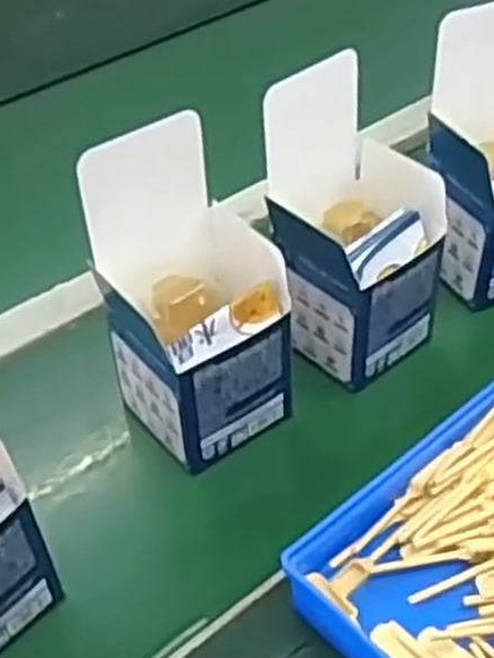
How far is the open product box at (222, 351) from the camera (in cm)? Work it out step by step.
Opposite edges: (150, 123), (227, 454)
Actual size ≈ 19.9 cm
Size in the image = √((227 − 150)² + (454 − 123)²) = 340 px
Focal length ≈ 910 px
Distance = focal length × actual size / size in the image = 910 × 19.9 / 340 = 53.3 cm
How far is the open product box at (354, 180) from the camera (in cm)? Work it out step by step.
Opposite edges: (330, 57), (386, 369)
Actual size ≈ 20.1 cm
Size in the image = √((386 − 330)² + (369 − 57)²) = 317 px
Distance = focal length × actual size / size in the image = 910 × 20.1 / 317 = 57.7 cm
